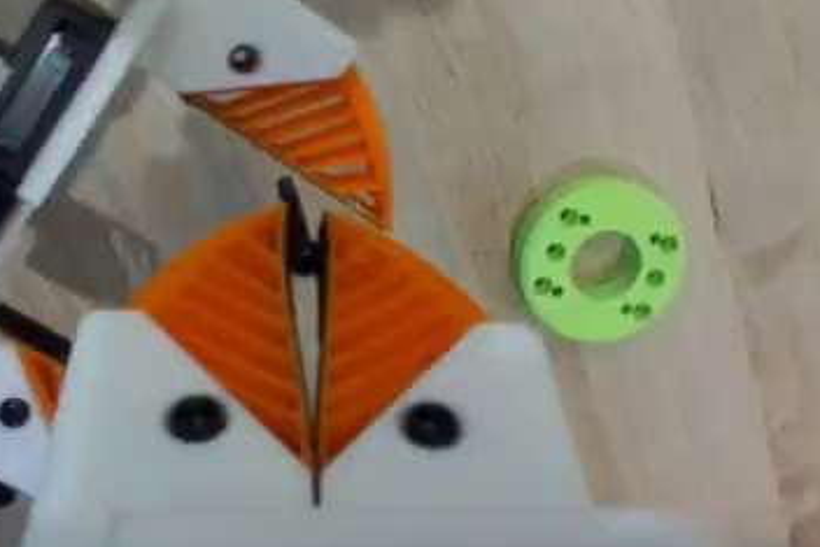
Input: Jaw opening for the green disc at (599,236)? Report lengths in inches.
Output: 3.6 in
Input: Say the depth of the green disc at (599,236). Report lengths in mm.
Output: 456 mm
